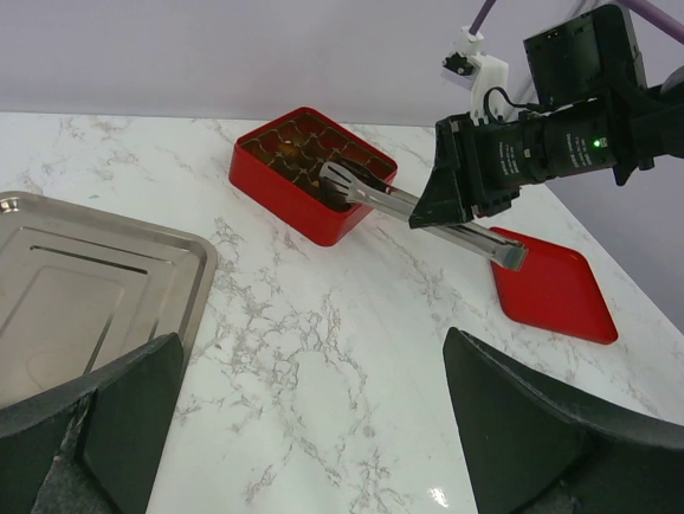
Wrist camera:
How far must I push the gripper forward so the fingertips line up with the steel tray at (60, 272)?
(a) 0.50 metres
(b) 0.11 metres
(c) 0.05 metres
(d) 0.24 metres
d

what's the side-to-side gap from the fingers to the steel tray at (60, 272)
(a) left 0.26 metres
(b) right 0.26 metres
a

